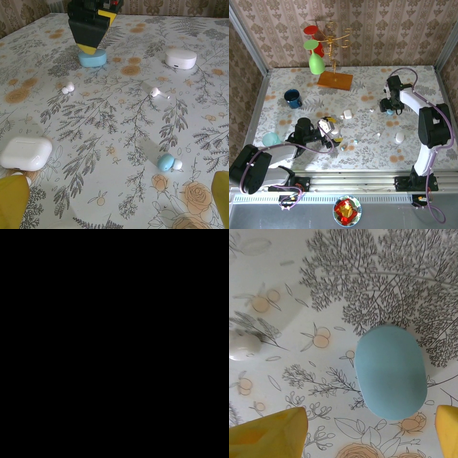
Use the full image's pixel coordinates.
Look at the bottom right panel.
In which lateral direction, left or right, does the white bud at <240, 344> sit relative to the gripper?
left
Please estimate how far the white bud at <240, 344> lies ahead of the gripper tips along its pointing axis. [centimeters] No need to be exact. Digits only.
4
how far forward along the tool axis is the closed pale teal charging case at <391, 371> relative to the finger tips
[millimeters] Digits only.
23
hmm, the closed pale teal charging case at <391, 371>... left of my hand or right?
right
